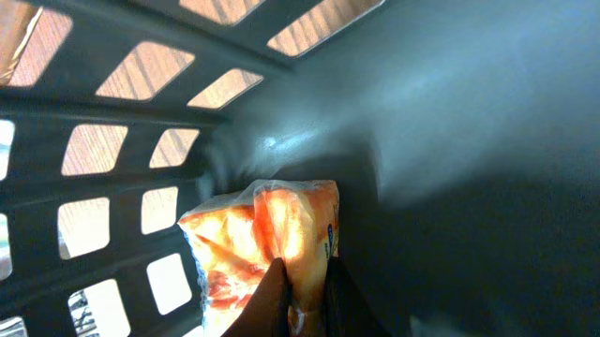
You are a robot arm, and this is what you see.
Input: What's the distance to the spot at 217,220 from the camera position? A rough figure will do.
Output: Approximately 4 in
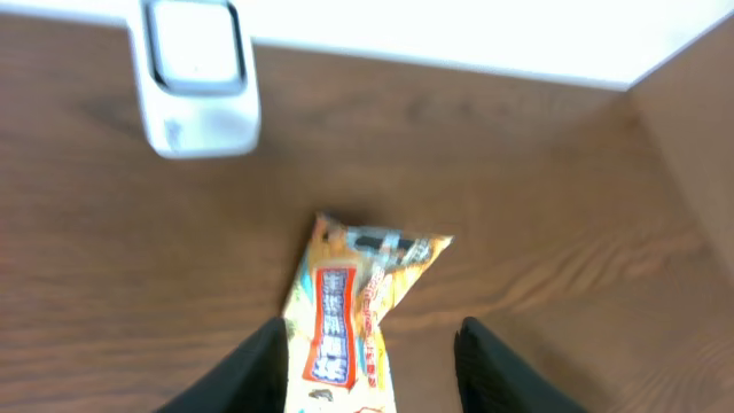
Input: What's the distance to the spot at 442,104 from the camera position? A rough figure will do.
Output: Approximately 21 in
